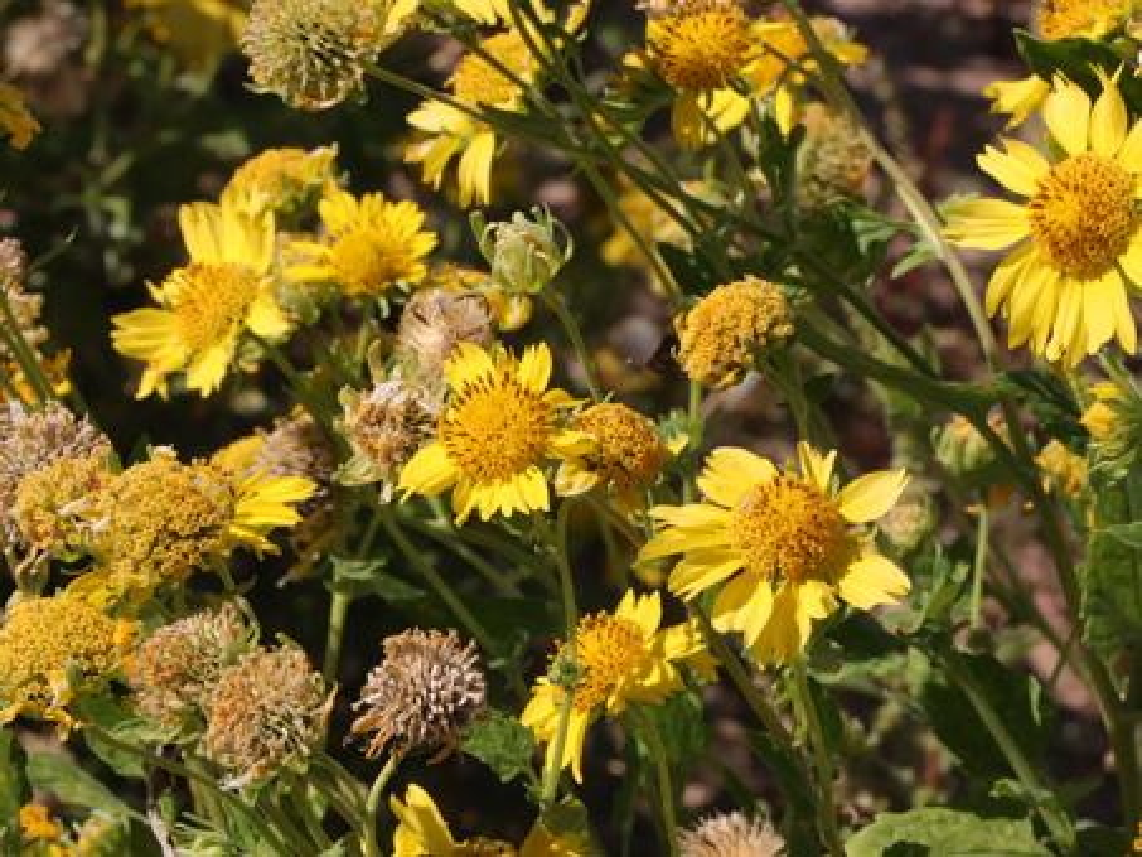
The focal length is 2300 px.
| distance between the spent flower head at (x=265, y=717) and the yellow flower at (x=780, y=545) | 8.4 cm |
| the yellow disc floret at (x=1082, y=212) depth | 37.8 cm |
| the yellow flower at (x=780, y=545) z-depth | 36.1 cm |
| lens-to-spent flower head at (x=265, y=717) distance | 34.3 cm |
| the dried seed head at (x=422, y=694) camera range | 35.7 cm |
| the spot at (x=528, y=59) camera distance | 43.3 cm |
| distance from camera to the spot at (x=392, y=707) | 35.6 cm |
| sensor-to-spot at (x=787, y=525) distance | 36.2 cm |
